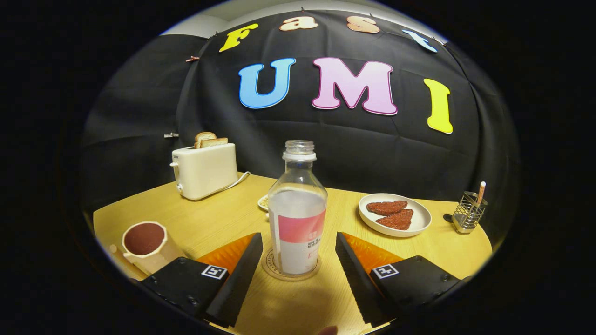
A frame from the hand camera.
Query: Express the location of the white toaster relative to the camera as a 3D vector in cm, with the axes being x right, y down, z forward.
Result: (-29.7, -0.8, 40.8)
Query: Give the bottle's coordinates in the camera frame, in cm, with axes x right, y down, z forward.
Result: (-0.4, 2.2, 12.4)
